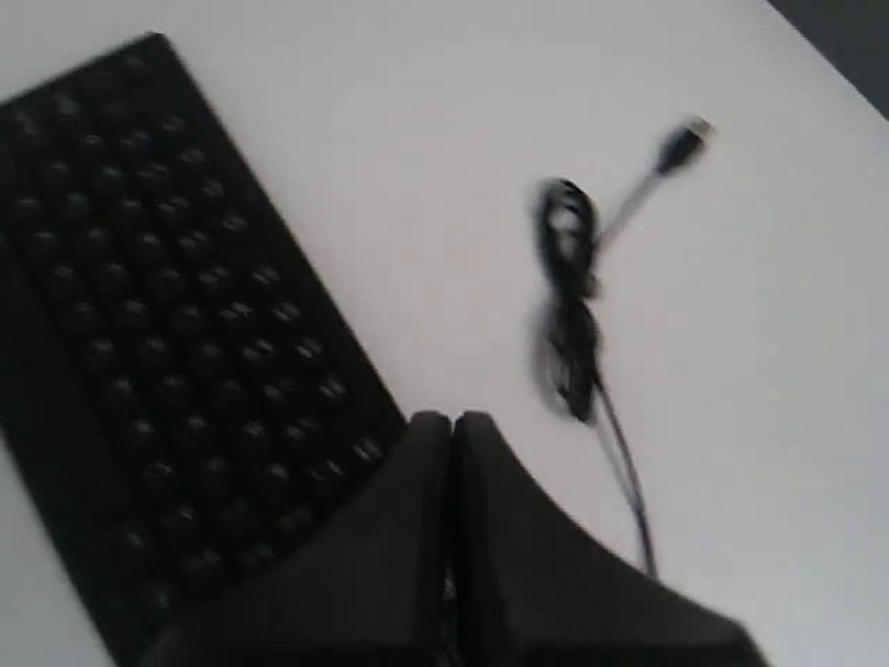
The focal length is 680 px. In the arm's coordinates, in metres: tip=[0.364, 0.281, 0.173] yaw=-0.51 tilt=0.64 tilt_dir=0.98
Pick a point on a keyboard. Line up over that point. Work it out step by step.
Keyboard: at (196, 409)
Spot straight below the gripper: (412, 498)
Error right in the image: about -0.092 m
Error up in the image: about 0.035 m
Image right, in the arm's axes = (cos(yaw), sin(yaw)) = (cos(-0.51), sin(-0.51)) = (0.873, -0.488)
Image up, in the arm's axes = (-sin(yaw), cos(yaw)) = (0.488, 0.873)
Move = error right * image right + error up * image up = -0.092 * (0.873, -0.488) + 0.035 * (0.488, 0.873) = (-0.063, 0.075) m
Goal = tip + move = (0.364, 0.281) + (-0.063, 0.075) = (0.301, 0.356) m
Distance to move = sqrt((-0.063)^2 + 0.075^2) = 0.098 m
Lined up before moving (within 0.02 m)? 0.098 >= 0.02, so no
